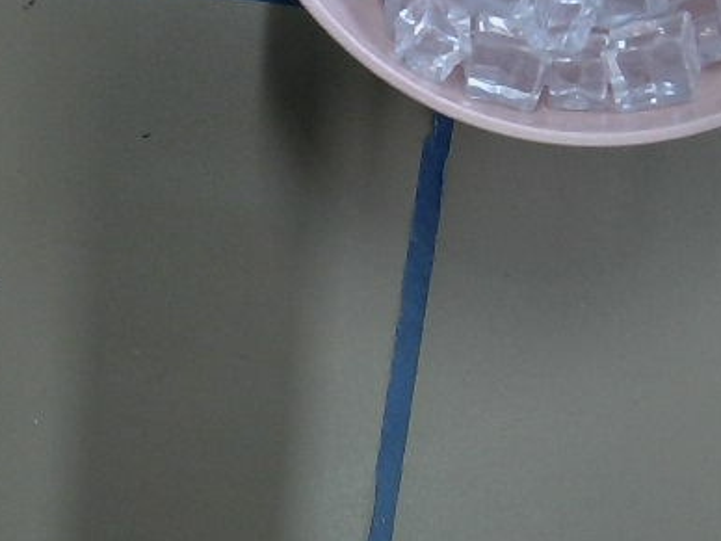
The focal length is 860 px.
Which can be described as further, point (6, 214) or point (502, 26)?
point (6, 214)

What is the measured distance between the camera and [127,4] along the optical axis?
329 millimetres

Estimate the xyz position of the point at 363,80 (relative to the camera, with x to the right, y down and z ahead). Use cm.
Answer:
(0.1, -7.1, 32.4)

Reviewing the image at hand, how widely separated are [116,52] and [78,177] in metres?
0.05

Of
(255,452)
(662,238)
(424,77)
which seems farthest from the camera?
(255,452)

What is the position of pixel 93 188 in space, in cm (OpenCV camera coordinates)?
(-10.2, -3.1, 33.6)

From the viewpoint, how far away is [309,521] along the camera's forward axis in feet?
1.12

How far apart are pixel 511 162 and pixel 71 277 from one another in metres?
0.18

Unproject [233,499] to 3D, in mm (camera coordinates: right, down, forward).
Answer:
(-50, 91, 344)

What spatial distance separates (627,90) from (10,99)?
0.23 m

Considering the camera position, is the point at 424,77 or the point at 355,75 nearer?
the point at 424,77

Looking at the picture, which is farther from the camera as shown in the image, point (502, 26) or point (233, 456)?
point (233, 456)

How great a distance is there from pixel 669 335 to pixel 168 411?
0.648ft

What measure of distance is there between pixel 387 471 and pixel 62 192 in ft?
0.55

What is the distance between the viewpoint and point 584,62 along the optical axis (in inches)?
10.33

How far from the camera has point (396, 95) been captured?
0.32m

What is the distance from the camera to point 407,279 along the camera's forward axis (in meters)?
0.33

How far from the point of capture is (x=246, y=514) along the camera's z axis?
1.128 ft

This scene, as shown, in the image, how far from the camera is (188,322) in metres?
0.34

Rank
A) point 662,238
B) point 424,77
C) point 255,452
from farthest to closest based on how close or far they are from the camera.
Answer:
point 255,452, point 662,238, point 424,77

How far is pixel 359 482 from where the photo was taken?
0.34 metres

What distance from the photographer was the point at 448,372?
0.33 metres

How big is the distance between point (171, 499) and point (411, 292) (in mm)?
126
